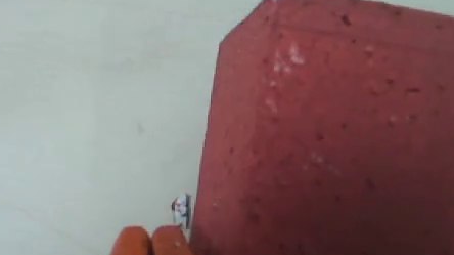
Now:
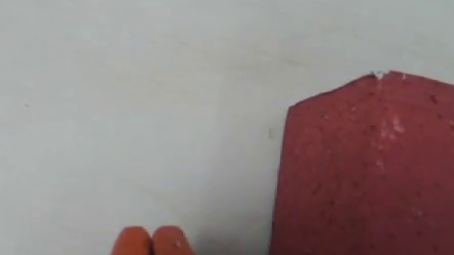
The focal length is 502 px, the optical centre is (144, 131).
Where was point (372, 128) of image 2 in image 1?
moved
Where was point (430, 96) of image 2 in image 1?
moved
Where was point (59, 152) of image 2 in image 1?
out of view
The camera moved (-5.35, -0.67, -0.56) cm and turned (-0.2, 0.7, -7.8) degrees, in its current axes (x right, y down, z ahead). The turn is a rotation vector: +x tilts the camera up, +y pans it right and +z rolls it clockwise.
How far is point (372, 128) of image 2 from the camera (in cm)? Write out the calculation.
Same point in image 1: it moved, so can't triangulate
Depth by eye ≈ 11.5 cm
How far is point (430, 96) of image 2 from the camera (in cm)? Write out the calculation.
Same point in image 1: it moved, so can't triangulate
Depth by eye ≈ 11.4 cm
